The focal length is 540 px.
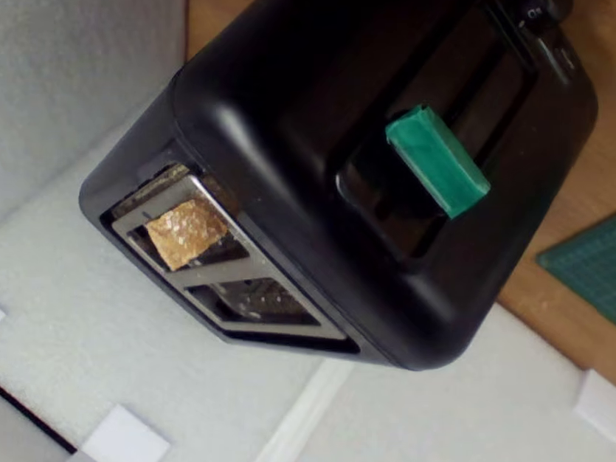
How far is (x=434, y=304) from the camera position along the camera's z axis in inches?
12.70

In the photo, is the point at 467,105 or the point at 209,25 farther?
the point at 209,25

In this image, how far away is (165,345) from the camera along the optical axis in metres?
0.66

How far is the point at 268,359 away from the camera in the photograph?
0.67 m

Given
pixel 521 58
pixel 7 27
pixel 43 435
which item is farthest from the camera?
pixel 43 435

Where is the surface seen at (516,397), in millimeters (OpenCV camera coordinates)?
(267, 214, 691)

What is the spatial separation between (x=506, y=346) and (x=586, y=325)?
0.10 metres

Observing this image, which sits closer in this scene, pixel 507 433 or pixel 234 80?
pixel 234 80

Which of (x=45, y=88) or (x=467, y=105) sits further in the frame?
(x=45, y=88)

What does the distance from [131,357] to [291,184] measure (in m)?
0.44

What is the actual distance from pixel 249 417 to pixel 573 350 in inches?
16.87

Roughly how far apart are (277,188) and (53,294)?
0.47m

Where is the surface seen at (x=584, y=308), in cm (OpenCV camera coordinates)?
(33.1, 9.3, 64.1)

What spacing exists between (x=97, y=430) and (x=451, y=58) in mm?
525

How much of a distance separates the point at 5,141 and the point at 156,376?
29.7 cm

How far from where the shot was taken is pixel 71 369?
633mm

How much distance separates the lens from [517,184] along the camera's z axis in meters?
0.35

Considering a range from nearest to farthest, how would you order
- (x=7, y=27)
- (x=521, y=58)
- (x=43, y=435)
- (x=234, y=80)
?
(x=234, y=80)
(x=521, y=58)
(x=7, y=27)
(x=43, y=435)

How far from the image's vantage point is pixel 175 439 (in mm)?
621

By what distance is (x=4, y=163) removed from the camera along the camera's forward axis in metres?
0.61

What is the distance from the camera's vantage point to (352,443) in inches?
25.17

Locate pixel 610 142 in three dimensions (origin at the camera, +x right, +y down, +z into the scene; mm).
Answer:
(264, -78, 467)

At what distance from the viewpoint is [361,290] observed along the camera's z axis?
0.32 meters
